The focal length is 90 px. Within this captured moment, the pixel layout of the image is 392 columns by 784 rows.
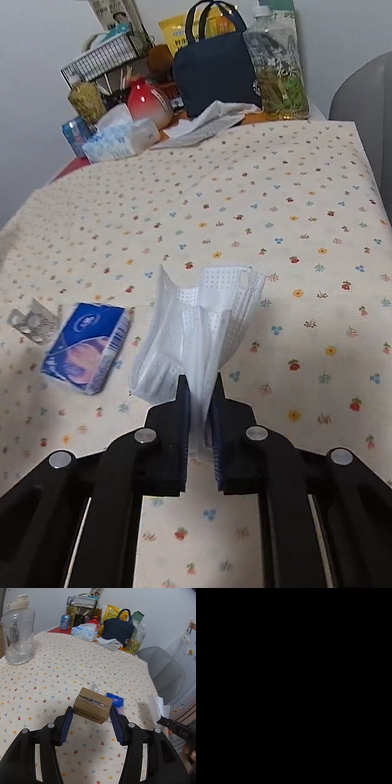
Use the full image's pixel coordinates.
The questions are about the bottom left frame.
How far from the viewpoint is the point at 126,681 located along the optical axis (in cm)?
32.5

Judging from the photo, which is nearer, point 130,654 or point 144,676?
point 144,676

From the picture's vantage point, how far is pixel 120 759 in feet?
0.46

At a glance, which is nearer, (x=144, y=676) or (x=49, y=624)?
(x=144, y=676)

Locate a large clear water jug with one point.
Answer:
(18, 637)

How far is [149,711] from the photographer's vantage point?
10.36 inches

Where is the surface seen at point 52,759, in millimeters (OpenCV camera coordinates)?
(-26, 45, 38)

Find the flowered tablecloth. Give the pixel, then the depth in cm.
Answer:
(45, 678), 21.7 cm

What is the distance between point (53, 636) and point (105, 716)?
1.639ft

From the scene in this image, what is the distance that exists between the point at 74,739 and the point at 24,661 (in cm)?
27.2

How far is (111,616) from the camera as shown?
23.07 inches

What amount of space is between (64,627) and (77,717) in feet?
1.98

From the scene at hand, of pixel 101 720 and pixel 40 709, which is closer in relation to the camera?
pixel 101 720

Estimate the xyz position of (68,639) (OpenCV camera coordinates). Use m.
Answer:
(-0.150, -0.242, 0.423)

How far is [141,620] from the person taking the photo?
0.70 metres

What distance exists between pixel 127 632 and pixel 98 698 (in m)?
0.59

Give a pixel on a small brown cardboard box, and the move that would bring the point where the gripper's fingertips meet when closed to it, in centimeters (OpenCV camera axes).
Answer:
(93, 711), offset (0.5, -0.1, -2.0)

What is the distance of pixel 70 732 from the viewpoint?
0.15m

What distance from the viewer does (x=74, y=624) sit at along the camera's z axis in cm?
63.5

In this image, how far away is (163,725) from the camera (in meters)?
0.17
